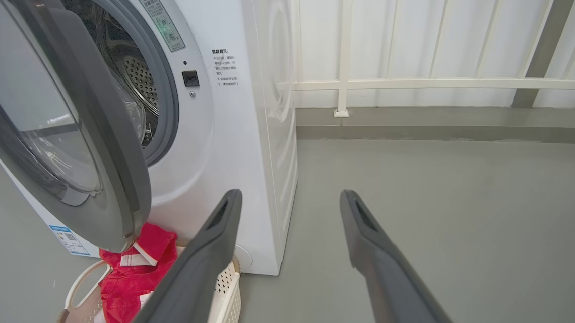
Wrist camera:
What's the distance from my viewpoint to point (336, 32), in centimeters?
The camera is 125.4 cm from point (336, 32).

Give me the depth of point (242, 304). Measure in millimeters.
544 mm, roughly.

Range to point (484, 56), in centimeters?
Looks like 112.7 cm.

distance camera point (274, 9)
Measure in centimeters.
Around 48.3 cm.

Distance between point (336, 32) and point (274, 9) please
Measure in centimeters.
Roughly 88.4 cm.

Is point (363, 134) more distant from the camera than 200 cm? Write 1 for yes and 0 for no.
0

